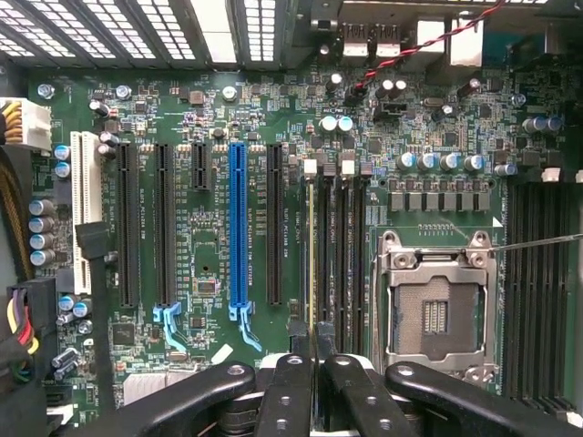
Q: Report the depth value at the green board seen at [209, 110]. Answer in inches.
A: 7.9 inches.
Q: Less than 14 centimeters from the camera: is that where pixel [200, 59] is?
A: No.
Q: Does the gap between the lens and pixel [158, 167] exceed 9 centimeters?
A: Yes.
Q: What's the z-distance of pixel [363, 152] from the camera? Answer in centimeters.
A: 20.8 centimeters.
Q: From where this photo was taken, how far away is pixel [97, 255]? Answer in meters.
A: 0.181 meters.
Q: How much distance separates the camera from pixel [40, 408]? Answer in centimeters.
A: 17.6 centimeters.
